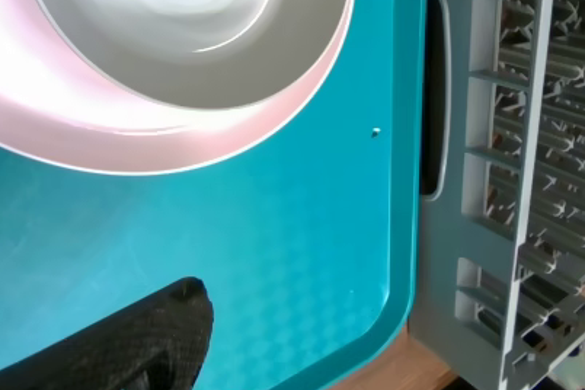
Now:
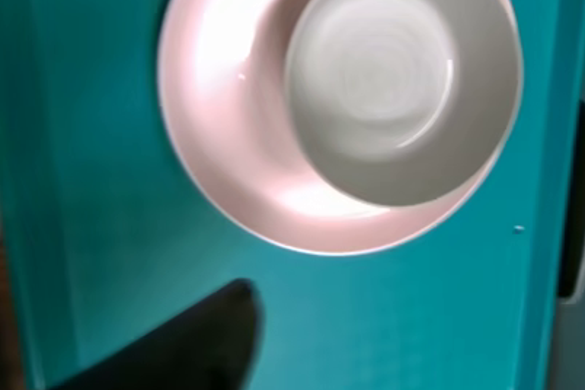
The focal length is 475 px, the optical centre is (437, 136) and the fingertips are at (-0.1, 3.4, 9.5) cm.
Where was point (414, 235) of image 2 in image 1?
[260, 139]
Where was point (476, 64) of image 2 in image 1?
out of view
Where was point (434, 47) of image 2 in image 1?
out of view
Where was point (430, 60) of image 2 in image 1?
out of view
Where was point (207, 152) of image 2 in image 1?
out of view
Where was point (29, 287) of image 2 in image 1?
out of view
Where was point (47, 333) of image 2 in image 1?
out of view
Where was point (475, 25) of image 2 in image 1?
out of view
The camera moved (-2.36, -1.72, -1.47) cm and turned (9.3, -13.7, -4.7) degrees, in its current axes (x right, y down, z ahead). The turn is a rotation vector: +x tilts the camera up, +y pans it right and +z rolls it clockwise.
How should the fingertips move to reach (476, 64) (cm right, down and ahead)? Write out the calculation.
In image 1: out of view, so can't triangulate
Depth ≈ 26.9 cm
Right of the camera = (x - centre x) · depth / focal length = (476 - 437) · 26.9 / 475 = 2.2 cm
Down from the camera = (y - centre y) · depth / focal length = (64 - 136) · 26.9 / 475 = -4.1 cm
Offset = (right, down, depth) - fingertips = (2.2, -4.1, 26.9) - (-0.1, 3.4, 9.5) = (2.3, -7.5, 17.4) cm
Between the fingers? no
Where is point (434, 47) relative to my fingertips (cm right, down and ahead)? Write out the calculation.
In image 1: out of view, so can't triangulate
Depth ≈ 26.8 cm
Right of the camera = (x - centre x) · depth / focal length = (434 - 437) · 26.8 / 475 = -0.2 cm
Down from the camera = (y - centre y) · depth / focal length = (47 - 136) · 26.8 / 475 = -5.0 cm
Offset = (right, down, depth) - fingertips = (-0.2, -5.0, 26.8) - (-0.1, 3.4, 9.5) = (-0.1, -8.4, 17.3) cm
Between the fingers? no
